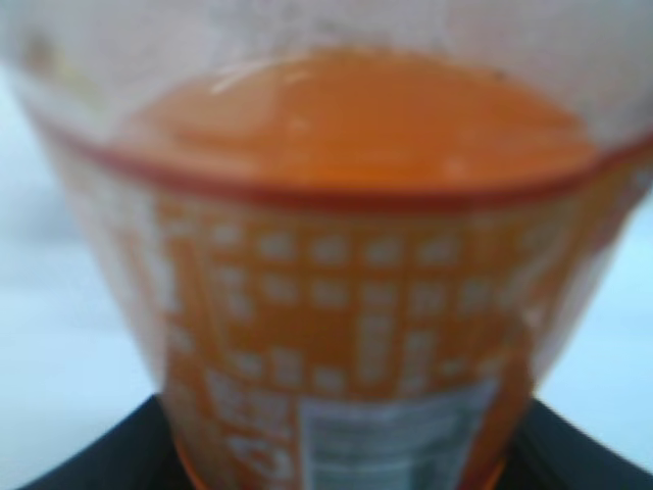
Find the depth of point (x=8, y=250). In millimetres, please. Digits only. Answer: 233
Nearer to camera: point (x=6, y=439), or point (x=631, y=320)? Answer: point (x=6, y=439)
Work out how far point (x=8, y=381) is from the camera's viewpoint. In millimetres, please. Digits only. Answer: 186
